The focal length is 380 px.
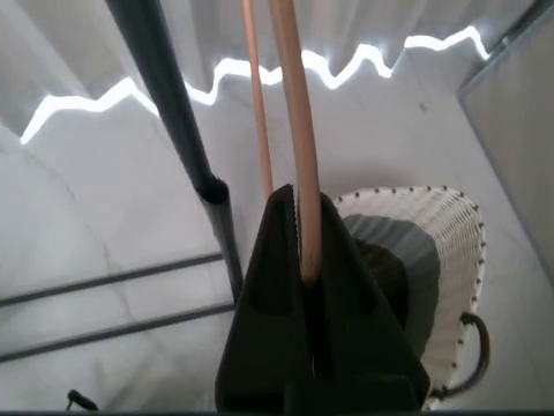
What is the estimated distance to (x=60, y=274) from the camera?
3.326 feet

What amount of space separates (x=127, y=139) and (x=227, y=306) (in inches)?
23.56

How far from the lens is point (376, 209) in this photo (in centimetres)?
76.4

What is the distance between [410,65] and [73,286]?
128.3 centimetres

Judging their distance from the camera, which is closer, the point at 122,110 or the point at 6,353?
the point at 6,353

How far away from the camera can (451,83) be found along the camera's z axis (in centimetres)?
129.1

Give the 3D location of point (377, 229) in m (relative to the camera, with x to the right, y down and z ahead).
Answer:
(0.231, 0.049, 0.861)

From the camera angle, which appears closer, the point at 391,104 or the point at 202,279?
the point at 202,279

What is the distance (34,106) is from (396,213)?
107.2cm

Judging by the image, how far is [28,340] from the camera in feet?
3.151

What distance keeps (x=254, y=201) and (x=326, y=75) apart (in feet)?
1.658

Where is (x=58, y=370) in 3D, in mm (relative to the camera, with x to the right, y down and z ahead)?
(-576, 427, 948)

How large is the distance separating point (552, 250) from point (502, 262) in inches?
5.27

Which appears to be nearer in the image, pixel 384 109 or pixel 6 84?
pixel 6 84

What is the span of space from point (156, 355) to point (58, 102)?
2.650ft

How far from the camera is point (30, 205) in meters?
1.058

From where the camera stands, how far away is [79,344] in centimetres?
96.8

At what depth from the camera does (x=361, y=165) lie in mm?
1174

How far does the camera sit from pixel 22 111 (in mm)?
1065

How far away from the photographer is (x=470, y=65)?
1.316 m

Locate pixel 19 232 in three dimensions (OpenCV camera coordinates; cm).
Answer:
(-74.2, 7.1, 103.4)
